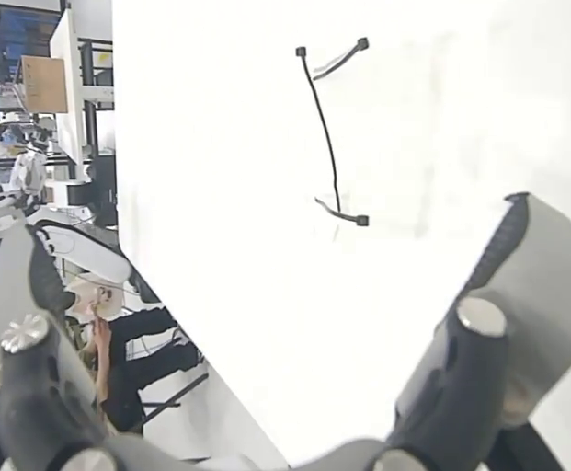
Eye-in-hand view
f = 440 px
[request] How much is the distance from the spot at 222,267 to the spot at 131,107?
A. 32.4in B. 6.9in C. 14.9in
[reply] C
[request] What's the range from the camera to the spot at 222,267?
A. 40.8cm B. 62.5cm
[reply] A
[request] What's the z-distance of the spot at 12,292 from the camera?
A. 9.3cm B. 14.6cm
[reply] A
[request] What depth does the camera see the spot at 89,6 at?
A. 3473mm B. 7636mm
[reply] A
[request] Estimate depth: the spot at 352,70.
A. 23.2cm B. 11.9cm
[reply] A
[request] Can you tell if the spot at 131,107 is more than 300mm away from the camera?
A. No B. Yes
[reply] B
